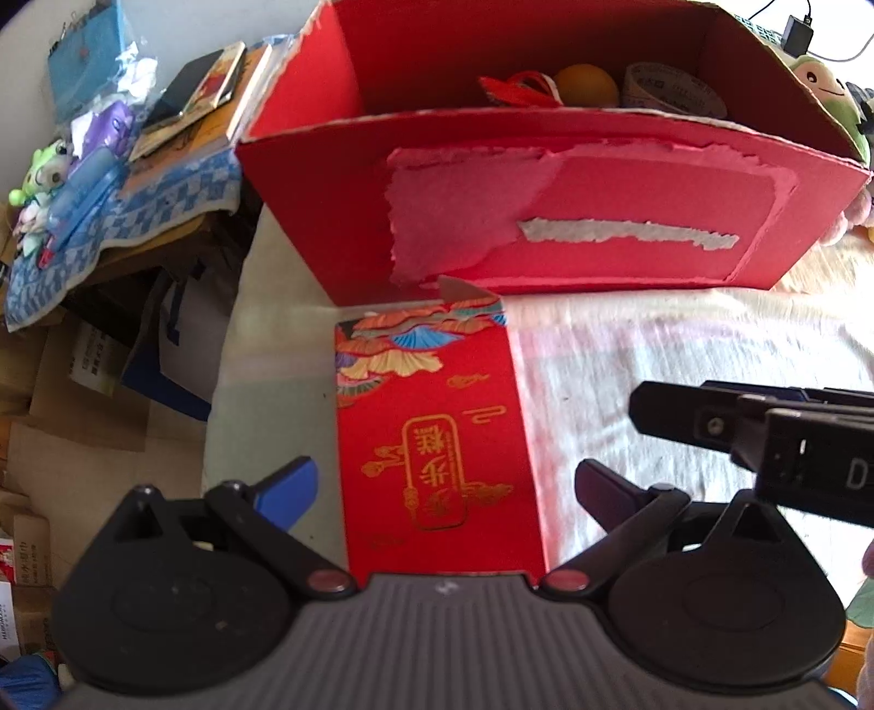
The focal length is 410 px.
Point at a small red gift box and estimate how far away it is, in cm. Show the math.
Location: (437, 432)
Endpoints: (338, 453), (523, 425)
Apparent size = √((523 - 338)² + (453 - 425)²) = 187 px
True size ≈ 7.1 cm
Distance = focal length · true size / apparent size = 410 · 7.1 / 187 = 15.6 cm
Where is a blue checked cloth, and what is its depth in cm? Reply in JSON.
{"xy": [137, 219], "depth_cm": 34.5}
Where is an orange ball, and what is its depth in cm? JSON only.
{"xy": [588, 82], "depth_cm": 21.3}
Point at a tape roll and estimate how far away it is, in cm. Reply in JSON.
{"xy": [672, 93], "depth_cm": 22.7}
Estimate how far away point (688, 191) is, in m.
0.136
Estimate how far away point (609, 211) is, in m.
0.150
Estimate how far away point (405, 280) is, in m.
0.193
